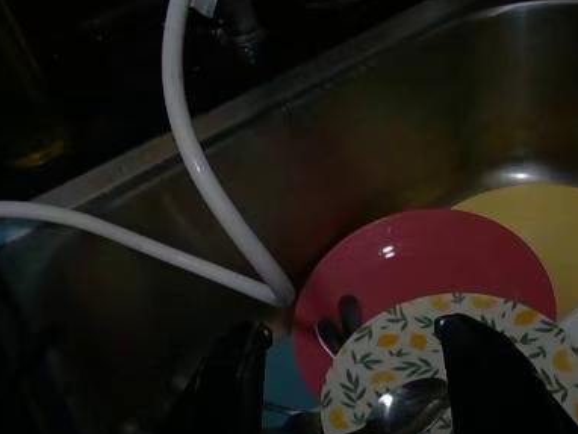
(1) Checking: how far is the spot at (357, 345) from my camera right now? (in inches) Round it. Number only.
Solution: 19
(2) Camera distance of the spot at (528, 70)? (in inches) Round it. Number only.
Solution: 23
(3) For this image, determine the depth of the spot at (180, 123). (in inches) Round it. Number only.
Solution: 12
